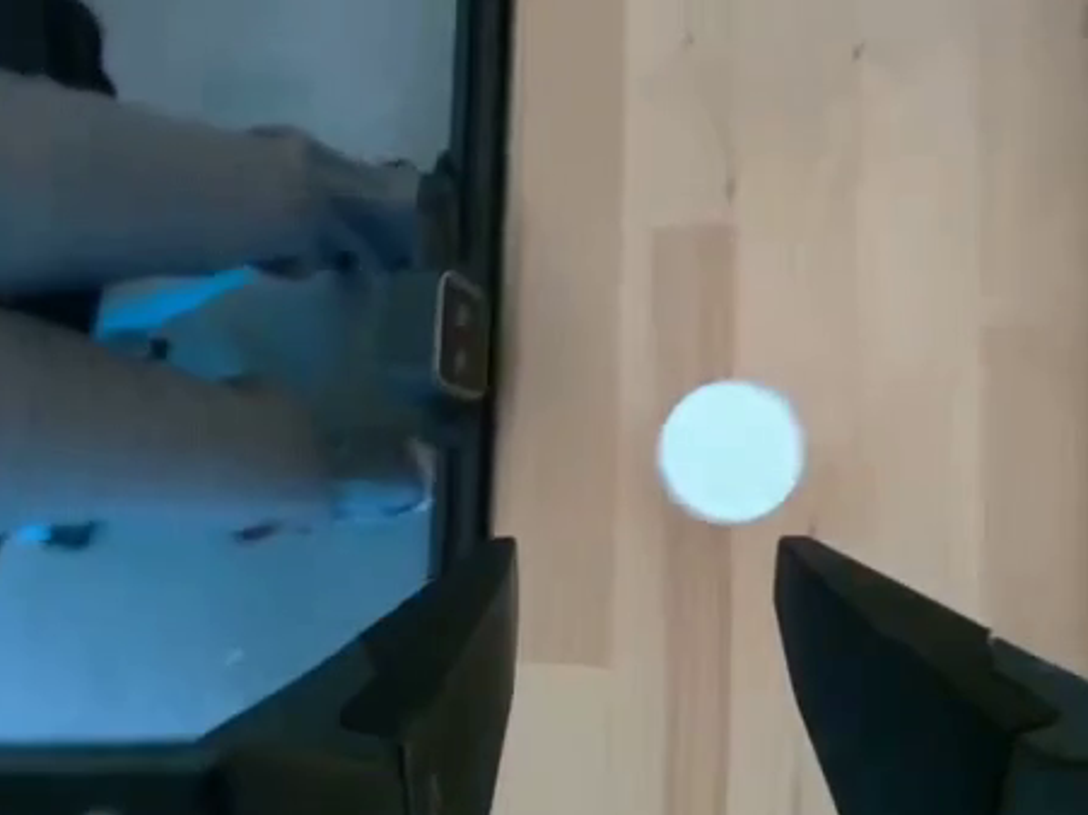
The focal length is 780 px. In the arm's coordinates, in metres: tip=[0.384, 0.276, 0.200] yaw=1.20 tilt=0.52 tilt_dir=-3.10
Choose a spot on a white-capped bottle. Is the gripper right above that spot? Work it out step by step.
White-capped bottle: at (732, 452)
Spot straight below the gripper: (730, 537)
Error right in the picture: about 0.003 m
Error up in the picture: about 0.028 m
Picture right, in the arm's axes = (cos(yaw), sin(yaw)) = (cos(1.20), sin(1.20)) = (0.362, 0.932)
Picture up, in the arm's axes = (-sin(yaw), cos(yaw)) = (-0.932, 0.362)
Move = error right * picture right + error up * picture up = 0.003 * (0.362, 0.932) + 0.028 * (-0.932, 0.362) = (-0.025, 0.013) m
Target = tip + move = (0.384, 0.276) + (-0.025, 0.013) = (0.359, 0.289) m
Length of the move = sqrt((-0.025)^2 + 0.013^2) = 0.028 m
Lined up (within 0.02 m)? 0.028 >= 0.02, so no
